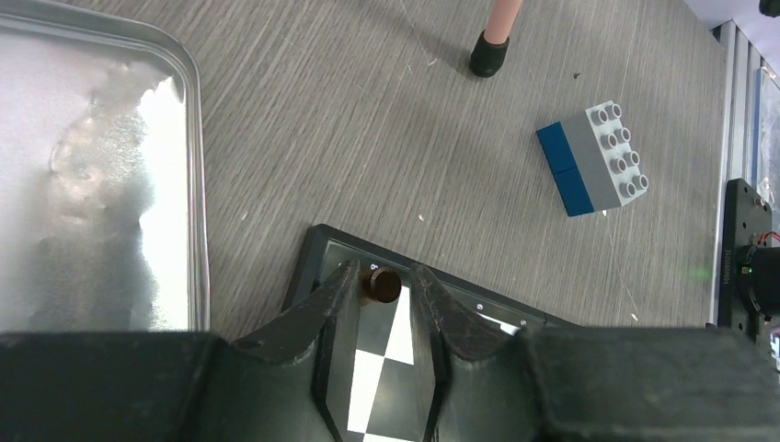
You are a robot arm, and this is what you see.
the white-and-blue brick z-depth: 0.247 metres
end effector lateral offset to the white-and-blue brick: 0.130 metres to the right
